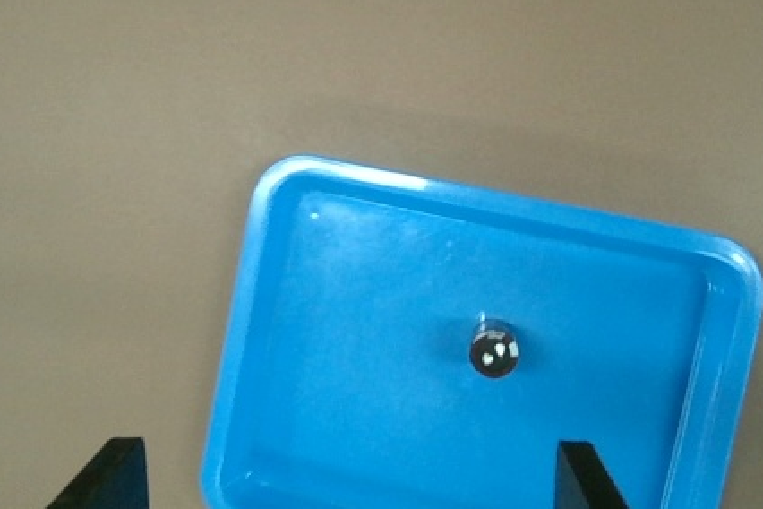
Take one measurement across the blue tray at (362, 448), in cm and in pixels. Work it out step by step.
Real size ≈ 33.4 cm
Edges: (226, 345), (730, 446)
Apparent size = √((730 − 226)² + (446 − 345)²) = 514 px
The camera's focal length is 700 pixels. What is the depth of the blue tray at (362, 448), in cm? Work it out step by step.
Depth = focal length × real size / apparent size = 700 × 33.4 / 514 = 45.5 cm
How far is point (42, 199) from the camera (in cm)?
52.0
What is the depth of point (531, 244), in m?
0.473
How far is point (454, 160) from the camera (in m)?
0.480
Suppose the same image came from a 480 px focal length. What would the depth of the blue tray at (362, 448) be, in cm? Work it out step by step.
Depth = focal length × real size / apparent size = 480 × 33.4 / 514 = 31.2 cm
